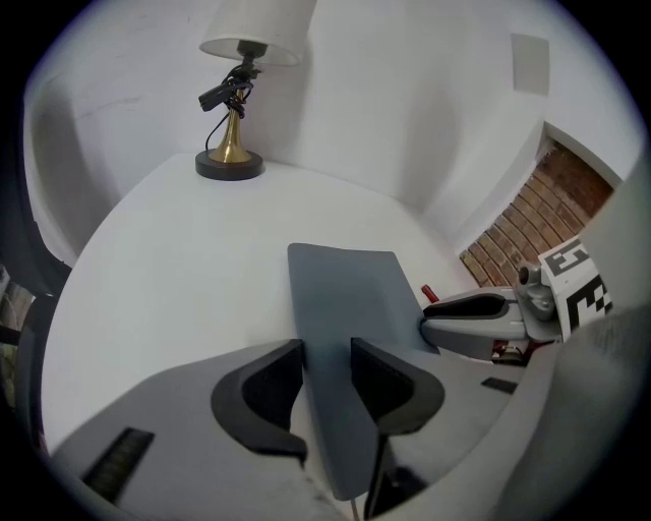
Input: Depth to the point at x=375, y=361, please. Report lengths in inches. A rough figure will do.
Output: 3 in
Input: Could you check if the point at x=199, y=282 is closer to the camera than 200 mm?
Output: yep
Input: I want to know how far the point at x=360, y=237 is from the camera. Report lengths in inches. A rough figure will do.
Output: 10 in
